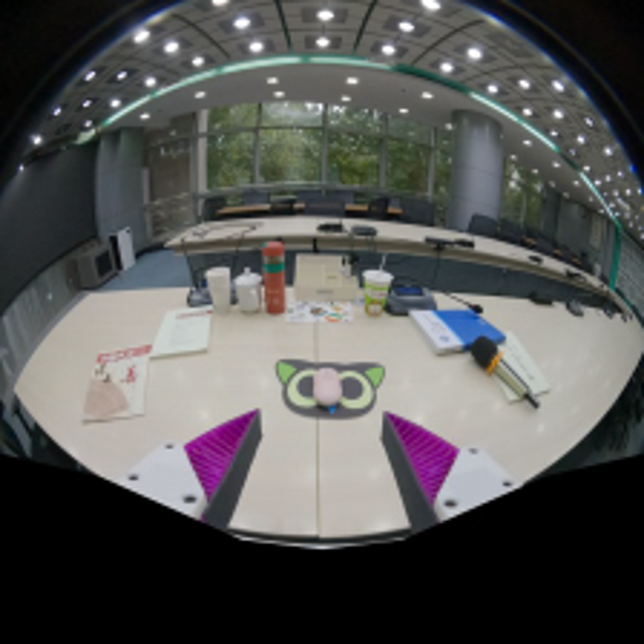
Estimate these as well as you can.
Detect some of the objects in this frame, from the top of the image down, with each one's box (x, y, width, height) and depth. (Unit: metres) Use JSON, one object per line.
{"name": "black microphone", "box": [181, 236, 32, 72], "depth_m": 0.834}
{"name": "red thermos bottle", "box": [262, 242, 23, 71], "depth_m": 0.698}
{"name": "beige box", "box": [293, 253, 63, 49], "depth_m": 0.888}
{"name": "white lidded mug", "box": [236, 267, 26, 46], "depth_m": 0.729}
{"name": "white cup", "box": [204, 267, 26, 46], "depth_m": 0.720}
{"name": "green paper cup", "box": [362, 270, 32, 46], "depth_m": 0.726}
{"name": "sticker sheet", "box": [285, 302, 69, 23], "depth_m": 0.807}
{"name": "white notebook", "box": [152, 305, 61, 51], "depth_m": 0.668}
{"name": "blue book", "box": [408, 310, 98, 44], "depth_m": 0.683}
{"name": "white notebook", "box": [408, 310, 55, 44], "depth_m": 0.674}
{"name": "black microphone", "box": [472, 336, 68, 72], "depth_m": 0.549}
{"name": "cat face mouse pad", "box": [276, 359, 109, 61], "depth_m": 0.550}
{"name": "pink computer mouse", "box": [313, 368, 29, 40], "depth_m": 0.498}

